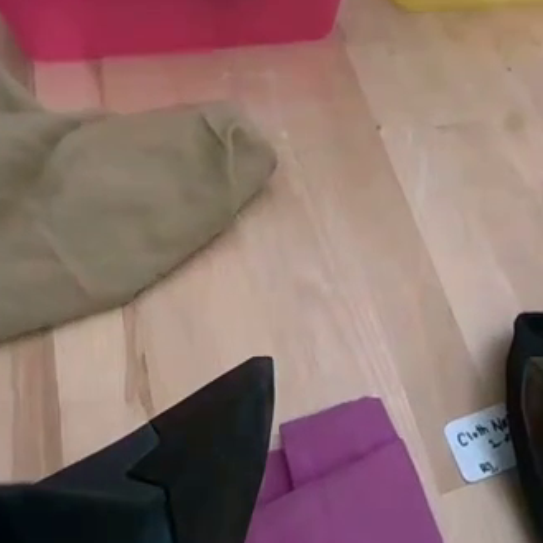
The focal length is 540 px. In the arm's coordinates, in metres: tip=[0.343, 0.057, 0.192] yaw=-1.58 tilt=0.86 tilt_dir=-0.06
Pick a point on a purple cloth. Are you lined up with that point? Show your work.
Purple cloth: pixel (342, 527)
Going straight down, the gripper lands at: (351, 490)
Error right in the picture ≈ -0.004 m
Error up in the picture ≈ -0.016 m
Picture right, in the arm's axes = (cos(yaw), sin(yaw)) = (cos(-1.58), sin(-1.58)) = (-0.009, -1.000)
Picture up, in the arm's axes = (-sin(yaw), cos(yaw)) = (1.000, -0.009)
Move = error right × picture right + error up × picture up = -0.004 × (-0.009, -1.000) + (-0.016) × (1.000, -0.009) = (-0.016, 0.004) m
New position = tip + move = (0.343, 0.057) + (-0.016, 0.004) = (0.327, 0.061) m
Length of the move = √((-0.016)² + 0.004²) = 0.016 m
Lined up (within 0.02 m)? 0.016 < 0.02, so yes
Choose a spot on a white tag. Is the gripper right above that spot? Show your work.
White tag: pixel (479, 431)
Going straight down, the gripper lands at: (351, 490)
Error right in the picture ≈ 0.077 m
Error up in the picture ≈ 0.038 m
Picture right, in the arm's axes = (cos(yaw), sin(yaw)) = (cos(-1.58), sin(-1.58)) = (-0.009, -1.000)
Picture up, in the arm's axes = (-sin(yaw), cos(yaw)) = (1.000, -0.009)
Move = error right × picture right + error up × picture up = 0.077 × (-0.009, -1.000) + 0.038 × (1.000, -0.009) = (0.037, -0.077) m
New position = tip + move = (0.343, 0.057) + (0.037, -0.077) = (0.380, -0.020) m
Length of the move = √(0.037² + (-0.077)²) = 0.085 m
Lined up (within 0.02 m)? 0.085 ≥ 0.02, so no
